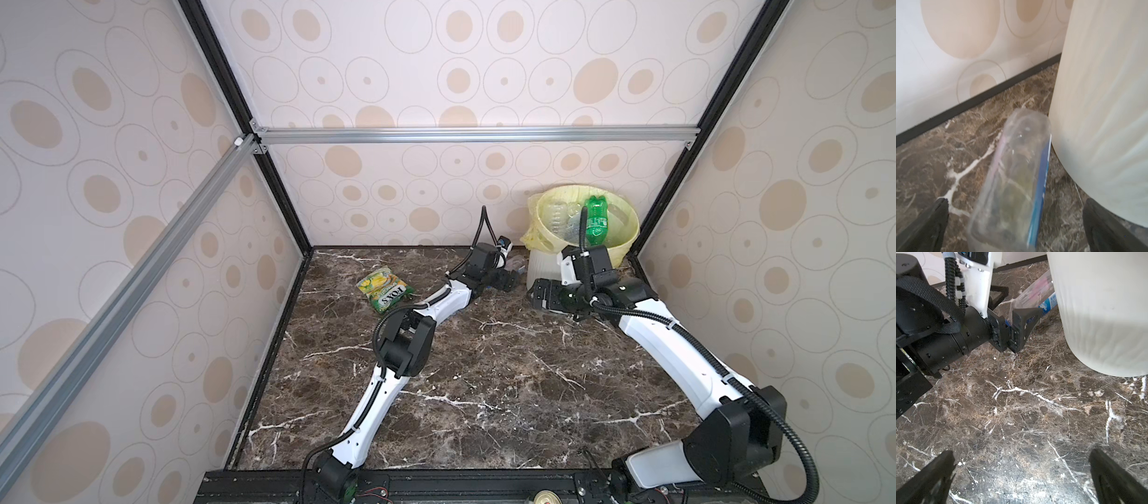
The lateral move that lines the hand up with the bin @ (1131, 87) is 57 millimetres right.
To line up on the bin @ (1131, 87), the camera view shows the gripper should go up.
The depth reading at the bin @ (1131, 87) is 68 millimetres.
